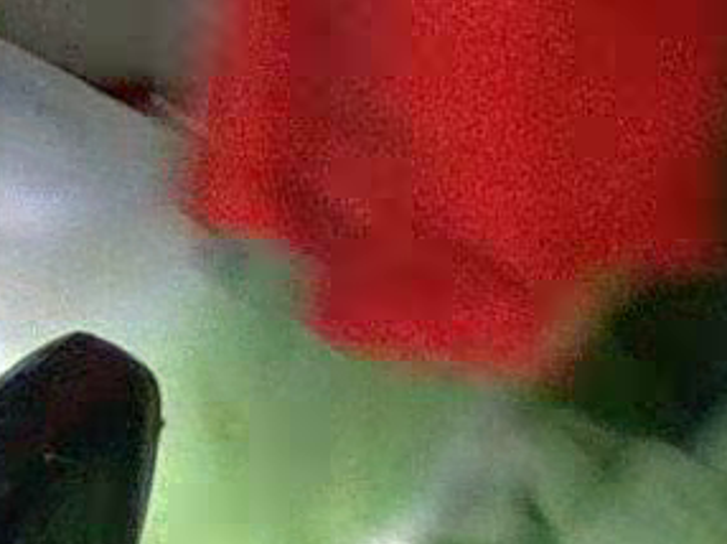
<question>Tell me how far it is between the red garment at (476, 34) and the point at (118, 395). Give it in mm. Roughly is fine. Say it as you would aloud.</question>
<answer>Forty-six millimetres.</answer>
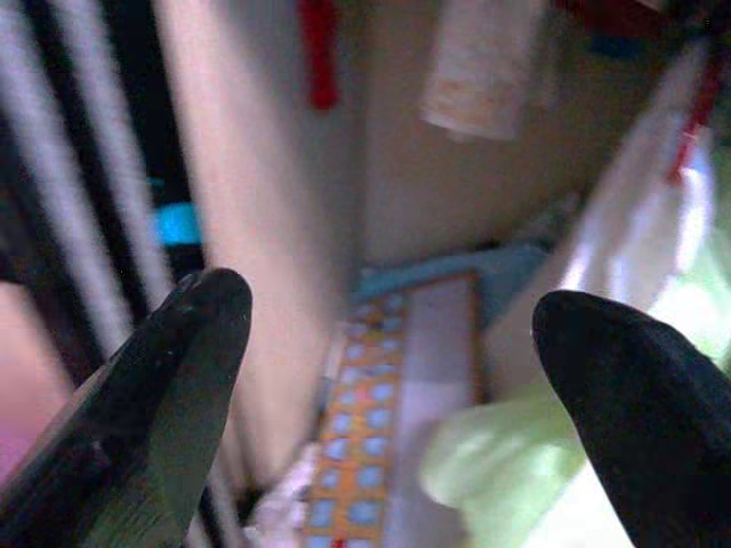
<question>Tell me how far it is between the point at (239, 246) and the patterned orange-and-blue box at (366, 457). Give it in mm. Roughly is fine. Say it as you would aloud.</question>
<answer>Three hundred nine millimetres.</answer>
